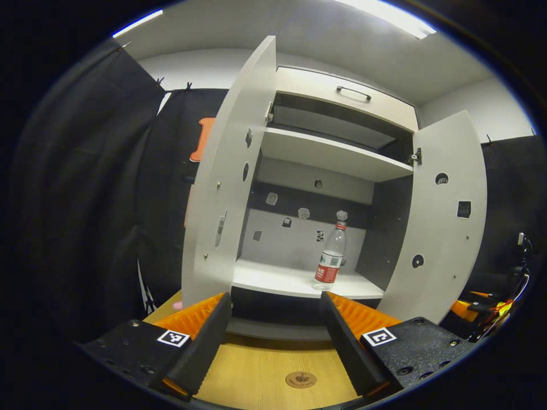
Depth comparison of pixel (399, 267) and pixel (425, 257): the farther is pixel (399, 267).
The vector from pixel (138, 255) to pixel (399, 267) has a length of 1.194 metres.
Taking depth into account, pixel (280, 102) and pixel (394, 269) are 0.705 metres apart.
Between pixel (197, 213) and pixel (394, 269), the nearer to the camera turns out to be pixel (197, 213).
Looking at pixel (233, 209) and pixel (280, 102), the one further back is pixel (280, 102).
